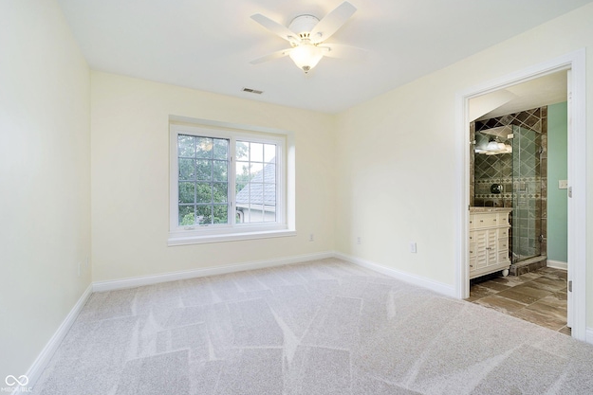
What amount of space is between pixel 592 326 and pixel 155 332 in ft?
10.7

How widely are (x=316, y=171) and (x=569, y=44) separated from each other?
3.10m

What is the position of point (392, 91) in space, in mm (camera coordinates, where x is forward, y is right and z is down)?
(3513, 1268, -1406)

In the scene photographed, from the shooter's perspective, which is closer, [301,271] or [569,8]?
[569,8]

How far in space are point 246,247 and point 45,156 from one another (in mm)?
2525

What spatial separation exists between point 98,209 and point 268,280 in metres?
2.11

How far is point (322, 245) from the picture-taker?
14.9ft

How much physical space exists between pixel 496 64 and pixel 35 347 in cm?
409

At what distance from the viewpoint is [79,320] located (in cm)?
228

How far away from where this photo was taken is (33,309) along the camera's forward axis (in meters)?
1.55

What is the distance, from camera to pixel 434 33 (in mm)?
2267

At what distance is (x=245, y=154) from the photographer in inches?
164

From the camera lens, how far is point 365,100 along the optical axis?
391 centimetres

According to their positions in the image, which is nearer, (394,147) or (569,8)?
(569,8)

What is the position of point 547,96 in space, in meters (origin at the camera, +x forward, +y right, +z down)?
(3.59, 3.40, -1.38)

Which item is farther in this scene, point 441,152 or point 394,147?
point 394,147

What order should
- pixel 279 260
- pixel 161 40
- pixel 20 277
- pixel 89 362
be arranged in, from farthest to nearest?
1. pixel 279 260
2. pixel 161 40
3. pixel 89 362
4. pixel 20 277

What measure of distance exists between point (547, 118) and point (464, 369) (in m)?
4.32

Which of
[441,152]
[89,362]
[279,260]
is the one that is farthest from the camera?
[279,260]

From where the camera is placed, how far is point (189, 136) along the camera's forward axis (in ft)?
12.4

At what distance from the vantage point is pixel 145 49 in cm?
253

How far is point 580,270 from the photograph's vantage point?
6.47 ft

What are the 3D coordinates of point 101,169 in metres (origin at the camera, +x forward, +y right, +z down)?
(2.99, -2.18, -0.32)
